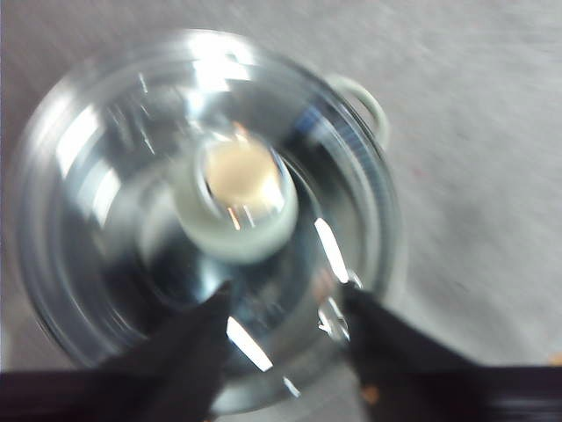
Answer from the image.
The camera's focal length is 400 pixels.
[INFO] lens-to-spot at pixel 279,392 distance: 24.9 cm
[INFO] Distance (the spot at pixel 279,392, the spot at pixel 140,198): 17.0 cm
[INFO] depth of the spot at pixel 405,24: 52.0 cm
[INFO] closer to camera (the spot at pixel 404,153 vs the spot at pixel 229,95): the spot at pixel 229,95
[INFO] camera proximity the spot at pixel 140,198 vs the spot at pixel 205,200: the spot at pixel 205,200
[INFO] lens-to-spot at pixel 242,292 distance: 31.1 cm
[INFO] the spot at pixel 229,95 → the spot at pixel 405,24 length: 33.1 cm
